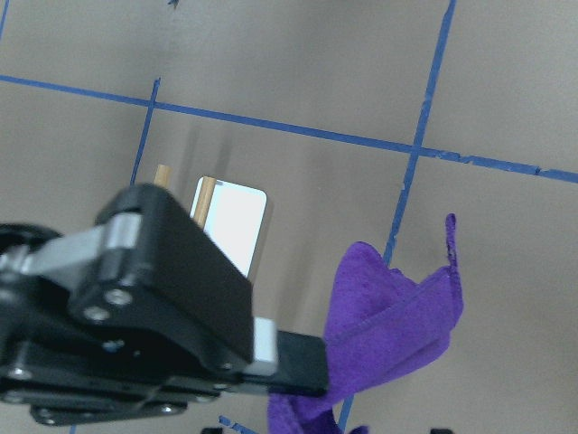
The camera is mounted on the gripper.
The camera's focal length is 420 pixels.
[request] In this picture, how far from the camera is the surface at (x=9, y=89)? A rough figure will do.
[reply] 77 centimeters
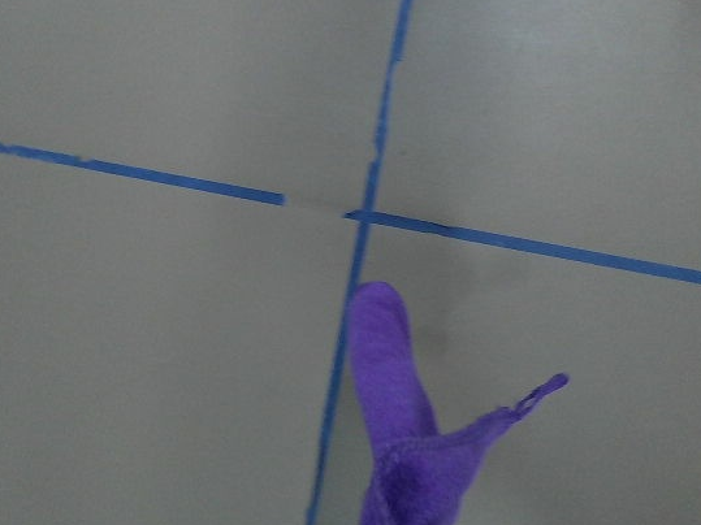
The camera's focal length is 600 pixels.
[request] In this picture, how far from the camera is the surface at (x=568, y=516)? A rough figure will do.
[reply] 49 centimeters
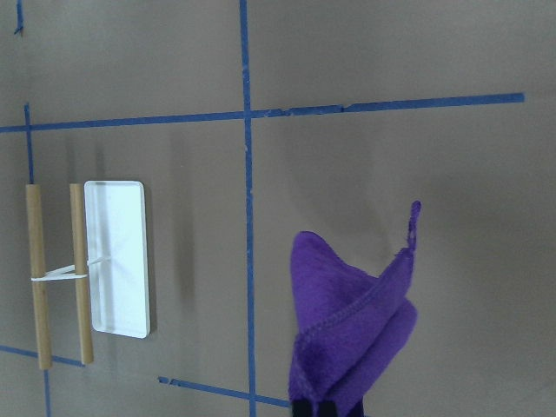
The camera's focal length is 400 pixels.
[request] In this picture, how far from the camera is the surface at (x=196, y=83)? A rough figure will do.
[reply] 56 centimeters
